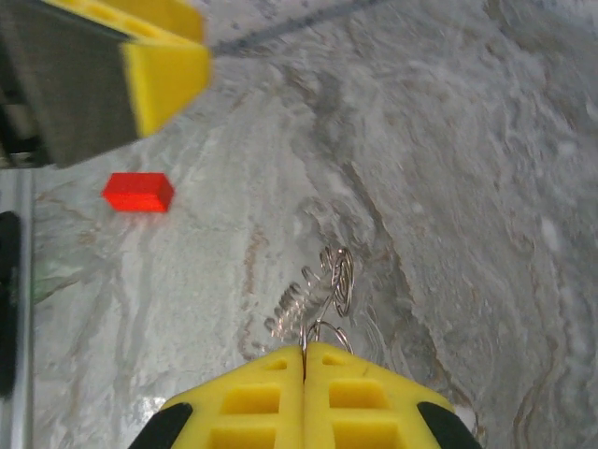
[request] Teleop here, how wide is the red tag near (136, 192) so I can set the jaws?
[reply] About 4.0 centimetres, judging by the image.
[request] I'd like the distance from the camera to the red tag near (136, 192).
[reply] Somewhere near 35.8 centimetres.
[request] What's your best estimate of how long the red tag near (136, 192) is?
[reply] Approximately 6.8 centimetres.
